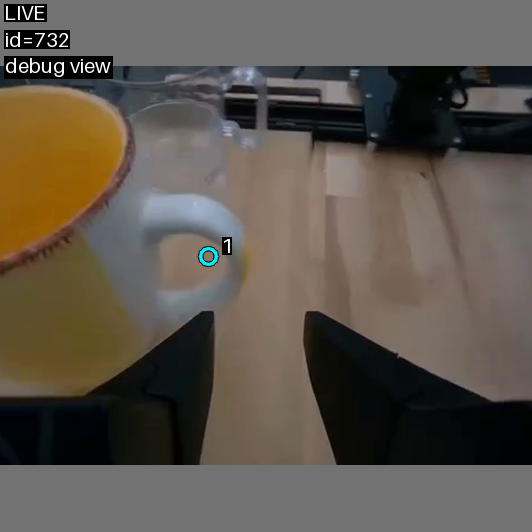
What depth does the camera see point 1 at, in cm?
39.4 cm.

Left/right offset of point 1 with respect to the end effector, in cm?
Left by 3.9 cm.

